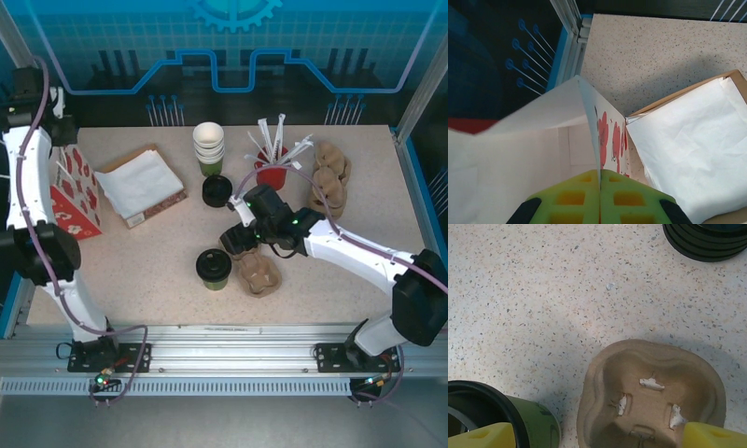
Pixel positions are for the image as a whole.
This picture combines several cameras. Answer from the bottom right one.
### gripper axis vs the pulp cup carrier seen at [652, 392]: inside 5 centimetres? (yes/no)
no

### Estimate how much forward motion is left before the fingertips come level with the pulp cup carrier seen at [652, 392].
4.5 inches ahead.

